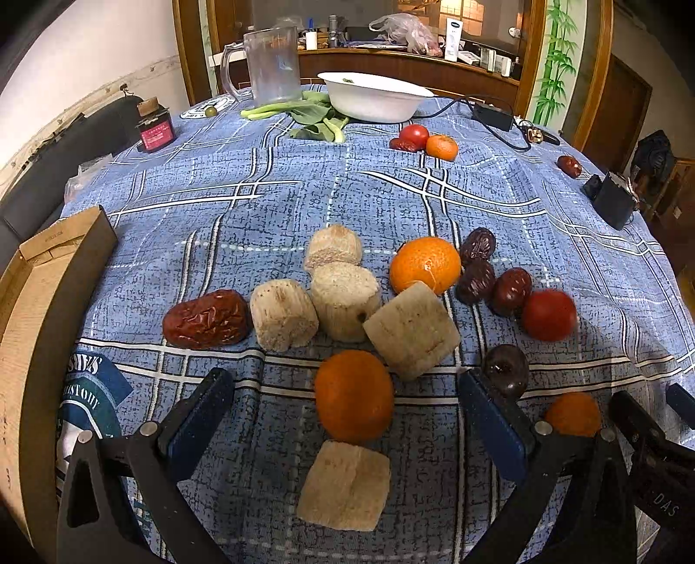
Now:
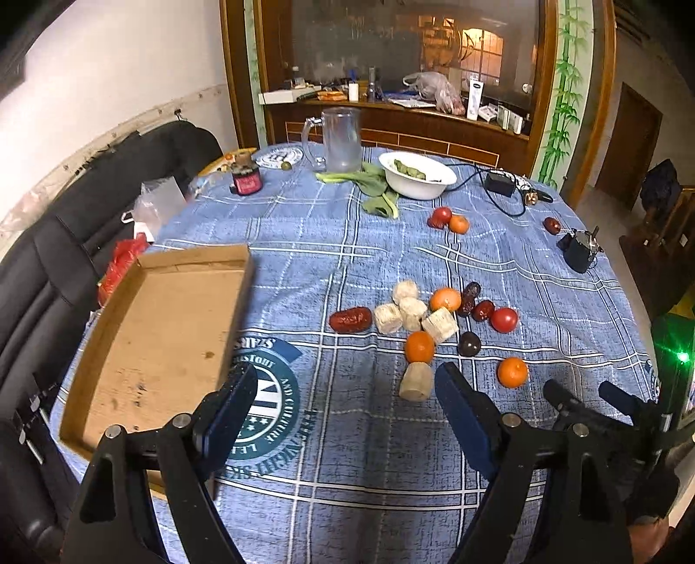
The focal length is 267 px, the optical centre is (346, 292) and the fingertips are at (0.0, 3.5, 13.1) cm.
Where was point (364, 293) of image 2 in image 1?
[255, 261]
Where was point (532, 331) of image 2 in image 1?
[591, 325]
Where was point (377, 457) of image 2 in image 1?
out of view
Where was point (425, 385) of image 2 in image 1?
[362, 508]
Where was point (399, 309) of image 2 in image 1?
[308, 291]
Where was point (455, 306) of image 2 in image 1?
[447, 277]
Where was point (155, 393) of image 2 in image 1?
out of view
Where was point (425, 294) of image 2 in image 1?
[380, 255]
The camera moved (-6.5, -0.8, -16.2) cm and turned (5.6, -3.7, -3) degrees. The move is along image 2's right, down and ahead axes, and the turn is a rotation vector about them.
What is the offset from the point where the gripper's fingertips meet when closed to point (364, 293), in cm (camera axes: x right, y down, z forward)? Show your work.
Same point in image 1: (255, 261)
Lens distortion: small
Without the rotation = (255, 261) rotated by (-5.6, 3.7, 3) degrees = (275, 283)
Disparity in x = 275 - 364 = -89 px
Pixels from centre = 275 - 346 = -71 px
Depth = (focal length · move right - pixels from centre · move ahead) / disparity = (267 · (-6.5) - (-71) · (-16.2)) / (-89) = (-1735.5 - 1150.2) / (-89) = -2885.7 / (-89) = 32.4 cm
Right of the camera = (x - centre x) · depth / focal length = (364 - 346) · 32.4 / 267 = 2.2 cm
Down from the camera = (y - centre y) · depth / focal length = (293 - 292) · 32.4 / 267 = 0.1 cm
From the fingertips = (right, down, depth) - fingertips = (2.2, 0.1, 32.4) - (0.0, 3.5, 13.1) = (2.2, -3.4, 19.3) cm
If I closed now, would that point be between the fingertips? no
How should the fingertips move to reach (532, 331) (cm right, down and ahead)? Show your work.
Same point in image 1: (591, 325)
Lens distortion: too large to triangulate
Estimated depth ≈ 26.2 cm
Right of the camera ≈ 22.4 cm
Down from the camera ≈ 4.7 cm
From the fingertips = (right, down, depth) - fingertips = (22.4, 4.7, 26.2) - (0.0, 3.5, 13.1) = (22.4, 1.2, 13.1) cm
If I closed now, would that point be between the fingertips? no
